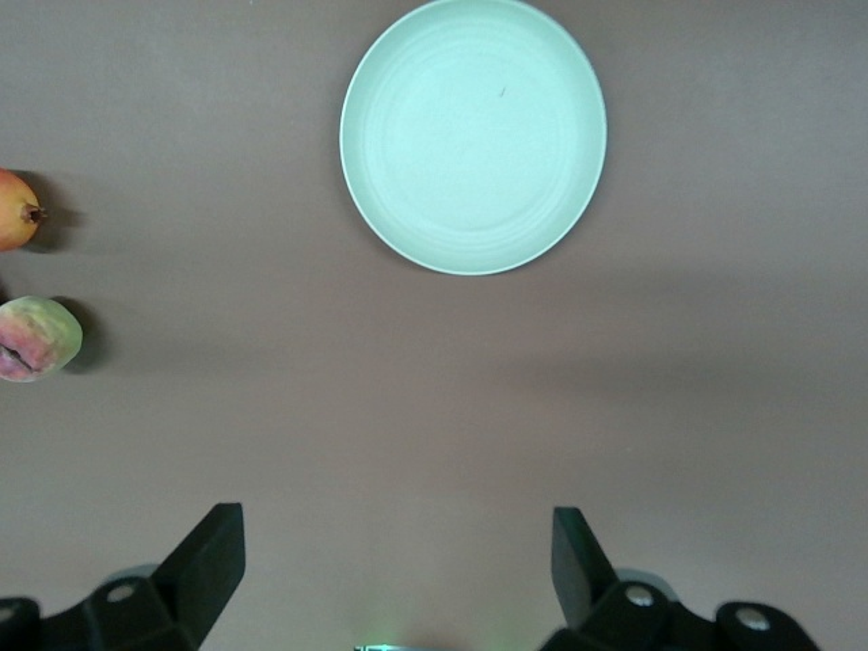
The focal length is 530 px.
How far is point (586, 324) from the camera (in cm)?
51.8
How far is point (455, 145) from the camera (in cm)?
46.4
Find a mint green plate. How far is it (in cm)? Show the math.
Position in the image: (475, 115)
Edges: (341, 137), (605, 137)
Size in the image = 605 - 341 = 264 px
True size: about 22.6 cm
Distance = focal length * true size / size in the image = 530 * 22.6 / 264 = 45.4 cm
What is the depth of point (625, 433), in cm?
55.4
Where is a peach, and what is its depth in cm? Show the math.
Position in the image: (41, 335)
Edges: (41, 297), (41, 377)
Size in the image = 377 - 297 = 80 px
True size: about 7.6 cm
Distance = focal length * true size / size in the image = 530 * 7.6 / 80 = 50.4 cm
